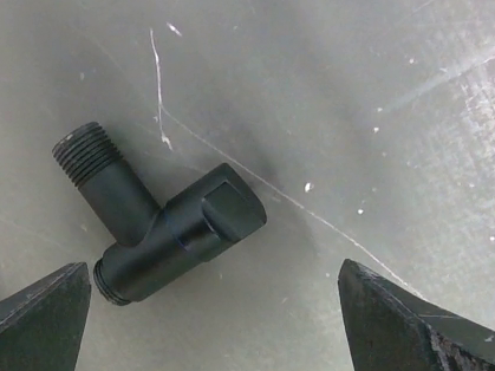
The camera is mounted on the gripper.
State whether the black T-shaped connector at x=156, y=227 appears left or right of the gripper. left
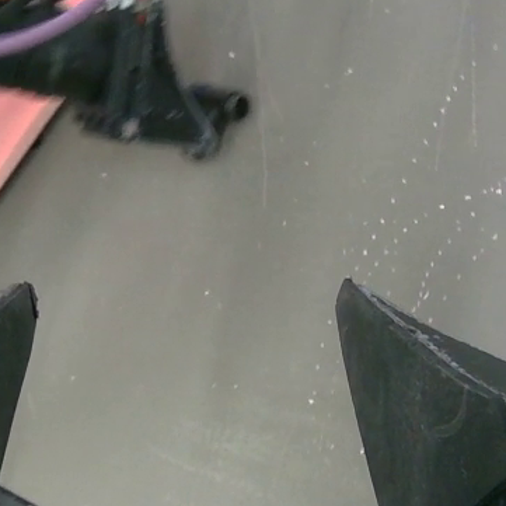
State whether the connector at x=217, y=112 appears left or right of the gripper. right
